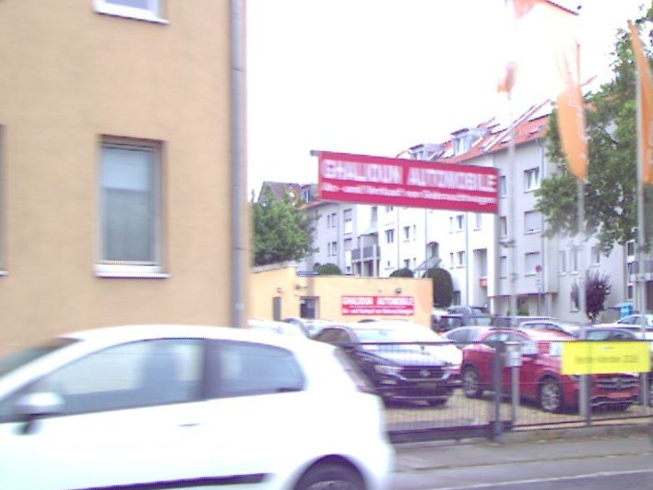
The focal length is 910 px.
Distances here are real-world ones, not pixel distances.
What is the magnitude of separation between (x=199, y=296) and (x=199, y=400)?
5827 mm

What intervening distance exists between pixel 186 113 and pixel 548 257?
162ft

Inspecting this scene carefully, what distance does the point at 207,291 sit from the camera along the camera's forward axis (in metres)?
11.6

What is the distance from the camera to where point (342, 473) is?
242 inches

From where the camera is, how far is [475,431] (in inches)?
536

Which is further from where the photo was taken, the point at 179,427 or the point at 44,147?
the point at 44,147

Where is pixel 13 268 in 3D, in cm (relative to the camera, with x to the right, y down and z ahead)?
(-352, 28, 1060)

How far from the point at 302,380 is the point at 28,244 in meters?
5.69

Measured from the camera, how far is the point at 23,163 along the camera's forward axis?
35.3 ft

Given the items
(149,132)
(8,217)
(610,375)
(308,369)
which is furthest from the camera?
(610,375)

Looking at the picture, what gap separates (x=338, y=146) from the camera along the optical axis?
12532mm

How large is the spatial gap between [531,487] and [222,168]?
18.5 ft

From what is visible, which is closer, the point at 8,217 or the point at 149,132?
the point at 8,217

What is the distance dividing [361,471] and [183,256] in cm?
583

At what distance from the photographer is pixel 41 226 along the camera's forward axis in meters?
10.8

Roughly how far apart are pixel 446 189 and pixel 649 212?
110ft

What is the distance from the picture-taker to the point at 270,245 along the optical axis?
6076cm

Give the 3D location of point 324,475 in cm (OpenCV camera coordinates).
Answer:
(-1, 149, 604)

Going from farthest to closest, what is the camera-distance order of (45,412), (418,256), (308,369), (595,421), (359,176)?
(418,256), (595,421), (359,176), (308,369), (45,412)

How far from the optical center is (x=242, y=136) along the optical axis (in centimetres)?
1192

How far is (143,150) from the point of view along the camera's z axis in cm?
1167

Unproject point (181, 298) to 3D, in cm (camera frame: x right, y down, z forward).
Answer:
(-178, 66, 1141)

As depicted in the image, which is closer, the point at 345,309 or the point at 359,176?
the point at 359,176
